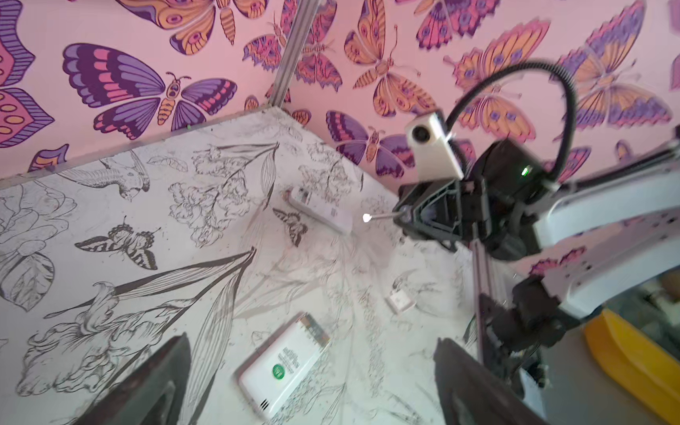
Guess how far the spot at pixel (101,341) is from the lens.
Roughly 26.0 cm
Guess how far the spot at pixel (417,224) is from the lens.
Roughly 28.8 cm
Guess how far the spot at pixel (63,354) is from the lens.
Roughly 23.9 cm
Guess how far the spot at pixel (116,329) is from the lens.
Roughly 27.3 cm
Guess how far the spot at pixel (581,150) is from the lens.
Roughly 66.7 cm
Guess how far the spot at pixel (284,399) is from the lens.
Roughly 30.5 cm
